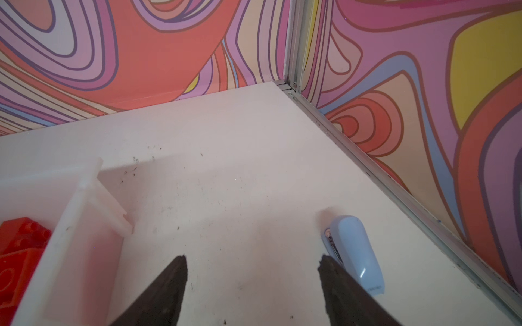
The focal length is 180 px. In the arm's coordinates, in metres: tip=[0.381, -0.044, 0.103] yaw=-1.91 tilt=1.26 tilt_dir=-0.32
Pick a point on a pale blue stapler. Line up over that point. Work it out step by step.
Pale blue stapler: pixel (355, 251)
Going straight down, the gripper lands at: (254, 304)
Gap right in the image ~ 0.086 m
Gap up in the image ~ 0.026 m
Image right, in the arm's axes = (cos(yaw), sin(yaw)) = (cos(-1.91), sin(-1.91)) = (-0.333, -0.943)
Image up, in the arm's axes = (-sin(yaw), cos(yaw)) = (0.943, -0.333)
Move = gap right * image right + gap up * image up = 0.086 * (-0.333, -0.943) + 0.026 * (0.943, -0.333) = (-0.004, -0.090) m
Goal = tip + move = (0.381, -0.044) + (-0.004, -0.090) = (0.377, -0.134) m
Length of the move = sqrt((-0.004)**2 + (-0.090)**2) = 0.090 m
Lined up to begin with (within 0.02 m)? 0.090 >= 0.02, so no
